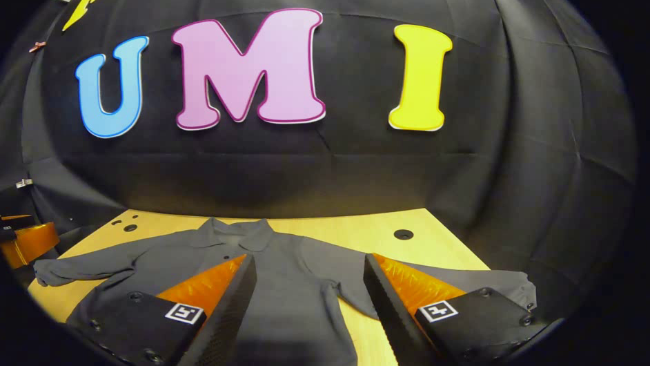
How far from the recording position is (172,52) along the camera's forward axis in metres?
0.360

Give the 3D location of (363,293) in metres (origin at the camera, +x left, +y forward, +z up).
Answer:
(-0.076, 0.362, -0.234)

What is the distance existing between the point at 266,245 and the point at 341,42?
1.974 ft

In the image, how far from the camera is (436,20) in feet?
1.334

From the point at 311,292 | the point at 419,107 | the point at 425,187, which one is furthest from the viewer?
the point at 425,187

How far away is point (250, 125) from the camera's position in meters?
0.506

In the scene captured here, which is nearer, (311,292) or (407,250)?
(311,292)

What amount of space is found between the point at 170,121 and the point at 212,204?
310 millimetres

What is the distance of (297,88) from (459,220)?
2.506 ft

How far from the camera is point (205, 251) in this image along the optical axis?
45.6cm

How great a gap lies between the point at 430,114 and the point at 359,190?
326mm

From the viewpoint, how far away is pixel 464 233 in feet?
2.423

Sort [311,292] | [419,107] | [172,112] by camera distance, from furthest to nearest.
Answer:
[419,107]
[172,112]
[311,292]

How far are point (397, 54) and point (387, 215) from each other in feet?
1.756

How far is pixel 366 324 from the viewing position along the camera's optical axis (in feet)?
0.983

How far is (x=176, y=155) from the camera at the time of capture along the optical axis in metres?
0.516

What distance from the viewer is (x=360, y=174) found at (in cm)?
61.6

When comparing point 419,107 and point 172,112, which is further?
point 419,107

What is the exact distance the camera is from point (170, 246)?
1.446 feet

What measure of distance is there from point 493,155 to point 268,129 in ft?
2.457

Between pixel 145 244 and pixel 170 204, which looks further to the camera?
pixel 170 204

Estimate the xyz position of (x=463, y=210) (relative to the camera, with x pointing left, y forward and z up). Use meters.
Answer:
(-0.521, 0.710, -0.131)

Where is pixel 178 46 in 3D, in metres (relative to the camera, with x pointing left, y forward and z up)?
(0.360, 0.356, 0.379)
